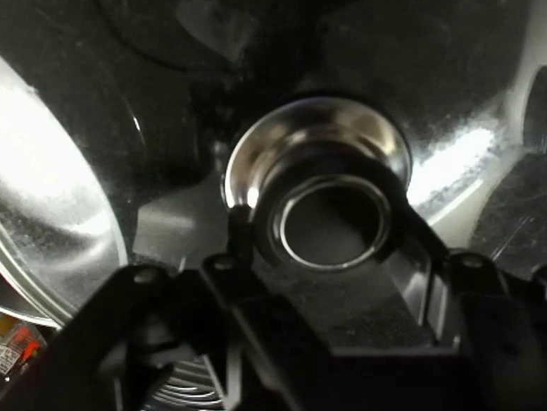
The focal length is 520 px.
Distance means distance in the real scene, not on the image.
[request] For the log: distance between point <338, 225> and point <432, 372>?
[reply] About 6.8 centimetres.
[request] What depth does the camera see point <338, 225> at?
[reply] About 15.9 centimetres.
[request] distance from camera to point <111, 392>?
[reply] About 9.1 centimetres.
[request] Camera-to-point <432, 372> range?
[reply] About 9.6 centimetres.
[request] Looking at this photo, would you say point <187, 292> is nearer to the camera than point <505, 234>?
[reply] Yes.
